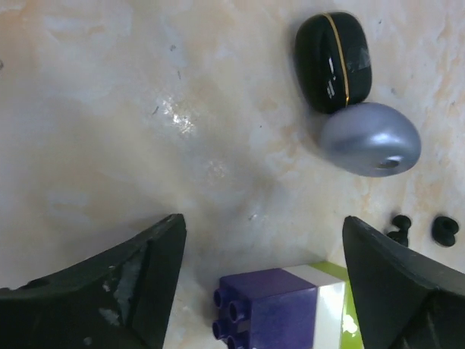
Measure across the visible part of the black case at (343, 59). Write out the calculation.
Actual size ≈ 4.1 cm
Opposite edges: (296, 69), (369, 55)
Apparent size = √((369 − 296)² + (69 − 55)²) = 74 px
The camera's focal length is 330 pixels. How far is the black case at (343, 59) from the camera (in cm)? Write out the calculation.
Distance from the camera = focal length × actual size / apparent size = 330 × 4.1 / 74 = 18.3 cm
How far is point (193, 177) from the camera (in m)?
0.16
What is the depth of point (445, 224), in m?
0.28
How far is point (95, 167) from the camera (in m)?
0.13
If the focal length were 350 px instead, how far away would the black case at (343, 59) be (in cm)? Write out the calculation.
Distance from the camera = focal length × actual size / apparent size = 350 × 4.1 / 74 = 19.4 cm
